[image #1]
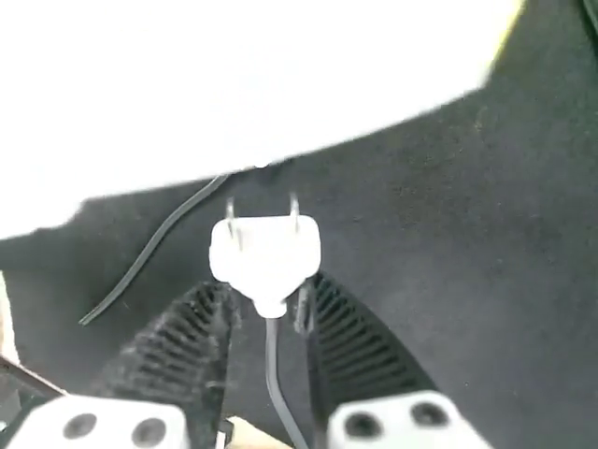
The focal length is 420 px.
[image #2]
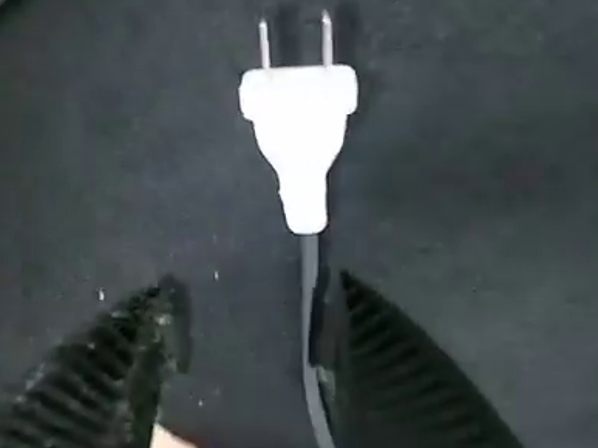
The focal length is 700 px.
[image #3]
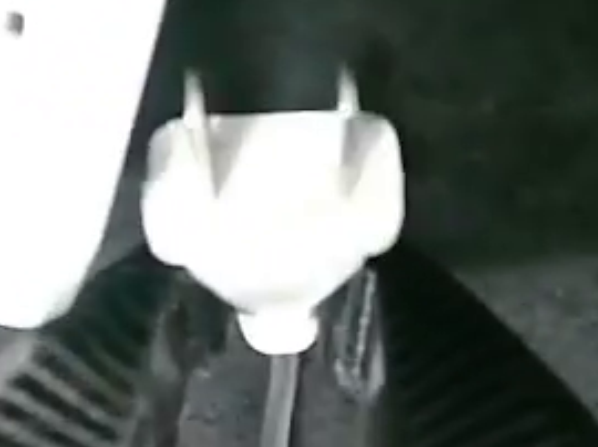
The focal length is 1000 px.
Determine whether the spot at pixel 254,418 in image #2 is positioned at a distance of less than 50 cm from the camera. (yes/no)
yes
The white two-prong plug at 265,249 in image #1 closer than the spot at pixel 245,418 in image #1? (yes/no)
yes
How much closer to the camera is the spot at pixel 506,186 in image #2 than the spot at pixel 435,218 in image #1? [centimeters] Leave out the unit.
5.3
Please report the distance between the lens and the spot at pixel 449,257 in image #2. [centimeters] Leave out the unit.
18.3
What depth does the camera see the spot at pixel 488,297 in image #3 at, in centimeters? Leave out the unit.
12.9
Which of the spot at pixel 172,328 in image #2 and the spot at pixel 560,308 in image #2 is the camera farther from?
spot at pixel 560,308 in image #2
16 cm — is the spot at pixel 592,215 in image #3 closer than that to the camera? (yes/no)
yes
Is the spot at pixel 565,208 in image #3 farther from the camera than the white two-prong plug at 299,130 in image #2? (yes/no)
no
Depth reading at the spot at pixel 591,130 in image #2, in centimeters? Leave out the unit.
16.2
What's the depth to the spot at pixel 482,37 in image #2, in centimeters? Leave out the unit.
15.0
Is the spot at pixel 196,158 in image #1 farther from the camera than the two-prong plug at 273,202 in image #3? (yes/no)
yes
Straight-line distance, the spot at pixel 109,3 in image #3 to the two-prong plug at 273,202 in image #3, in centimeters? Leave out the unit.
3.7
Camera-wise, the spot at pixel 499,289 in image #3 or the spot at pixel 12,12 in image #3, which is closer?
spot at pixel 12,12 in image #3
